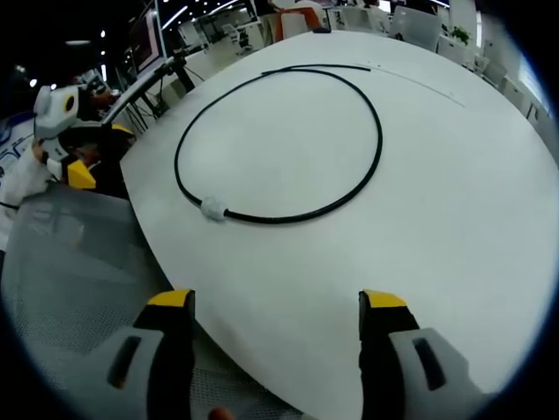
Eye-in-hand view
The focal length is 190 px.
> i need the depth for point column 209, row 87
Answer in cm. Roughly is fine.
44 cm.
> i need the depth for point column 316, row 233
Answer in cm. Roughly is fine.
17 cm.
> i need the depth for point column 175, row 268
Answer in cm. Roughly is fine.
19 cm.
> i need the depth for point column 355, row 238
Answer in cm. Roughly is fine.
16 cm.
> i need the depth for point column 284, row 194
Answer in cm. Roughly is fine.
20 cm.
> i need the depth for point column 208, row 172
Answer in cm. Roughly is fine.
25 cm.
